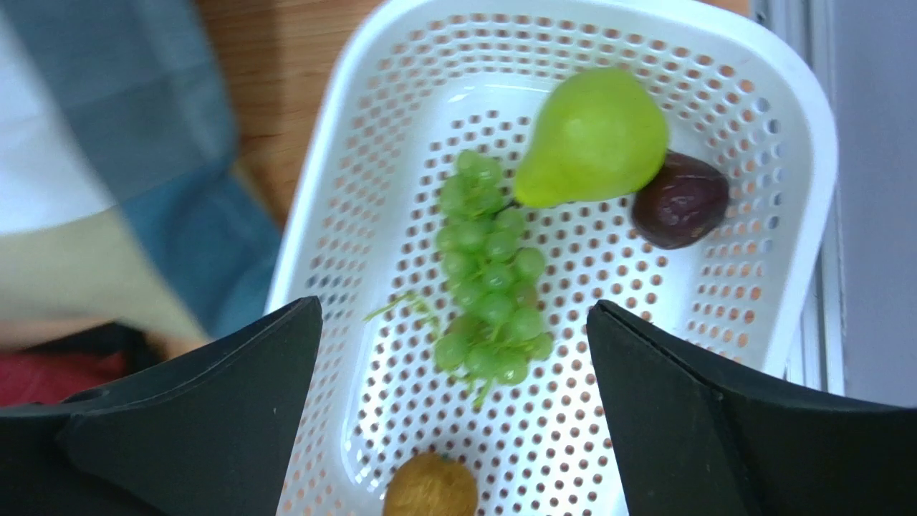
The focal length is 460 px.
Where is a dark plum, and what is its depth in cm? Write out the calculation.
Position in the image: (680, 199)
Edges: (653, 244), (711, 165)
Size in pixels = √((711 - 653)² + (244 - 165)²) = 98 px
Real size ≈ 5.0 cm
Distance from the camera = focal length × real size / size in pixels = 460 × 5.0 / 98 = 23.5 cm
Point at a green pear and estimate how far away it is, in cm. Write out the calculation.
Position in the image: (592, 135)
Edges: (528, 143), (668, 125)
Size in pixels = √((668 - 528)² + (143 - 125)²) = 141 px
Real size ≈ 7.0 cm
Distance from the camera = focal length × real size / size in pixels = 460 × 7.0 / 141 = 22.8 cm
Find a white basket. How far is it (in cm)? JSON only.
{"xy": [323, 215], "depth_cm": 25.0}
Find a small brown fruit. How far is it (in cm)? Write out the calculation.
Position in the image: (430, 489)
Edges: (389, 483), (476, 483)
Size in pixels = 476 - 389 = 87 px
Real size ≈ 5.3 cm
Distance from the camera = focal length × real size / size in pixels = 460 × 5.3 / 87 = 28.0 cm
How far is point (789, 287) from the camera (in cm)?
20.0
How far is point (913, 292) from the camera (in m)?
0.270
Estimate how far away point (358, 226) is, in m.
0.283
